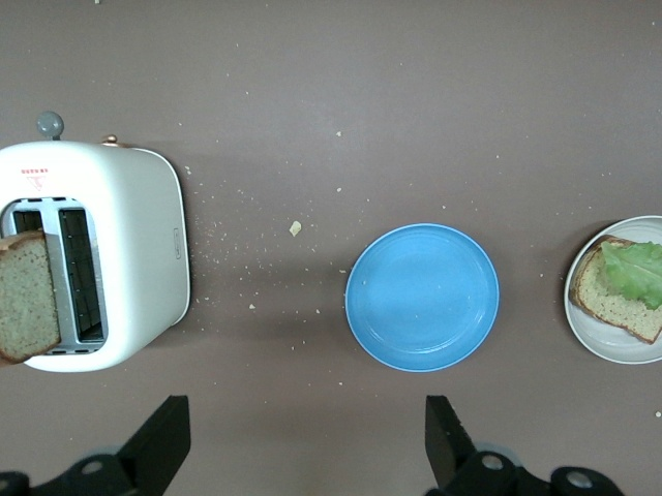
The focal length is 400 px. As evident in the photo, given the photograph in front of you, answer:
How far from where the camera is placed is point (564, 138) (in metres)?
0.506

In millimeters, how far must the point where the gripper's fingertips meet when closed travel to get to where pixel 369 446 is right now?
472

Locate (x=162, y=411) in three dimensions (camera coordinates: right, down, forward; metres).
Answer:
(-0.058, 0.054, 0.135)

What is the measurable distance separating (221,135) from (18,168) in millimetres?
218

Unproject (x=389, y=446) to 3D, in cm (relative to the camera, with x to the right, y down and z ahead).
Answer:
(8.0, 28.2, 57.8)

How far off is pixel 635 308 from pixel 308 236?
1.430ft

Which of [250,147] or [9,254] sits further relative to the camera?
[250,147]

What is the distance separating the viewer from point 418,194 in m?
0.517

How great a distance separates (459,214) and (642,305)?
0.265 meters

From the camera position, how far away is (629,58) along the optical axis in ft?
1.609

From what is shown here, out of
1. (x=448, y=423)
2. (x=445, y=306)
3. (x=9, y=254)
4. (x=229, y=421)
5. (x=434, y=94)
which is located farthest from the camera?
(x=229, y=421)

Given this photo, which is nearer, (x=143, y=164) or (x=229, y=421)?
(x=143, y=164)

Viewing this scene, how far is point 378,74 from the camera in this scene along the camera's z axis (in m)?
0.492

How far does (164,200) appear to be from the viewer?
1.496ft

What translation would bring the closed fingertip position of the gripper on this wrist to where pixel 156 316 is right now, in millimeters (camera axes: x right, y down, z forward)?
(-182, 7, 268)

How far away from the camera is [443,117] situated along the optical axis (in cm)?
50.1

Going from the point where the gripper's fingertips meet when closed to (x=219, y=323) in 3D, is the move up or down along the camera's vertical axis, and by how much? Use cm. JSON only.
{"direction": "down", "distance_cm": 3.5}

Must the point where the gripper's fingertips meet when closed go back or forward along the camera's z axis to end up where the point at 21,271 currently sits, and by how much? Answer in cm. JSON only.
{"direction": "forward", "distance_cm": 17.6}

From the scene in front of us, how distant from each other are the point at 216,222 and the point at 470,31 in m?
0.395

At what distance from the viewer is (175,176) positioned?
0.496 m

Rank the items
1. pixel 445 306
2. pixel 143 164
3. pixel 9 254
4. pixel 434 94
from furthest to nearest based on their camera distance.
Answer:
1. pixel 445 306
2. pixel 434 94
3. pixel 143 164
4. pixel 9 254

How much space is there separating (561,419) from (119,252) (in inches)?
24.06

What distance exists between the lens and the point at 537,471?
0.585 metres

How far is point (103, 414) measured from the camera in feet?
1.868

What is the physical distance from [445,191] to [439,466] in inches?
16.91

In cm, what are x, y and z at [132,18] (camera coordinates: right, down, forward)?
(-24.4, -28.4, 48.1)
